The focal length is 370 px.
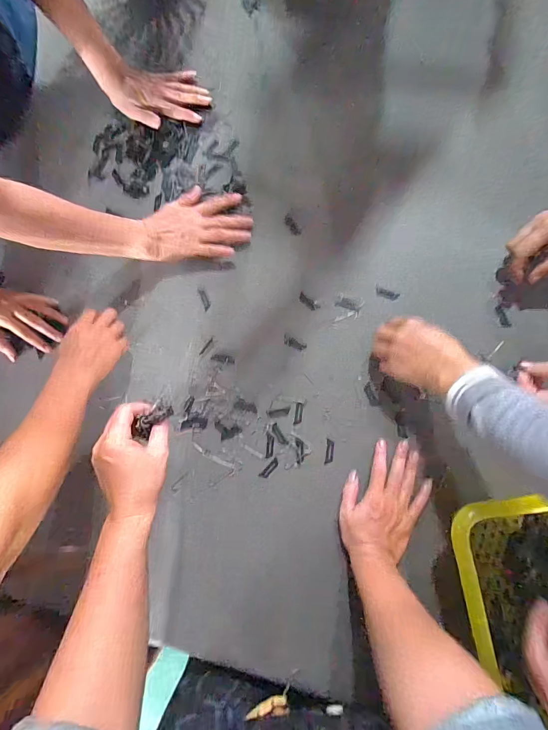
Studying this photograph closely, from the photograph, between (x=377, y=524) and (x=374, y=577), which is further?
(x=377, y=524)

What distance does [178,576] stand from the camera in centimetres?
51.2

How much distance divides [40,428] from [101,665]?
0.722 feet

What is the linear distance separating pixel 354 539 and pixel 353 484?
2.66 inches

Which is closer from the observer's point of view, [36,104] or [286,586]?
[286,586]

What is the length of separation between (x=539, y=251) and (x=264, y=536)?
20.12 inches

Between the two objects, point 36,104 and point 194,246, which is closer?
point 194,246

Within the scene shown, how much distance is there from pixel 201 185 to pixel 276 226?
14.0 centimetres

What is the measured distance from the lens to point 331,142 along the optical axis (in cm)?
57.0

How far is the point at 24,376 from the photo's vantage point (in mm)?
682

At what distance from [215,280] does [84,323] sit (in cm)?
19.3

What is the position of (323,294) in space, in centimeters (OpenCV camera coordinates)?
(7.3, -10.3, 54.1)

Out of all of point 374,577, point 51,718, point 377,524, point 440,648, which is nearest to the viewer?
point 51,718

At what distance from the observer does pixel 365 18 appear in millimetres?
601

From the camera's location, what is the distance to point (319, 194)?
55.6 cm

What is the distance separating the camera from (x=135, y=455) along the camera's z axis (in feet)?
1.211

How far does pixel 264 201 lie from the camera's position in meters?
0.566

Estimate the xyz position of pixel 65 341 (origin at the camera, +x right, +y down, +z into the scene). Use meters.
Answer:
(-0.277, -0.032, 0.491)

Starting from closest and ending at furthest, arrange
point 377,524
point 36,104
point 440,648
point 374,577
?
1. point 440,648
2. point 374,577
3. point 377,524
4. point 36,104

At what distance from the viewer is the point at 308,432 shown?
0.528m

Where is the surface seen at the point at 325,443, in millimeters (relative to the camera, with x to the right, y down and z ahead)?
(73, 111, 522)

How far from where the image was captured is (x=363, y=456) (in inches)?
19.98

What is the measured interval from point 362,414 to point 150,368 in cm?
31.7
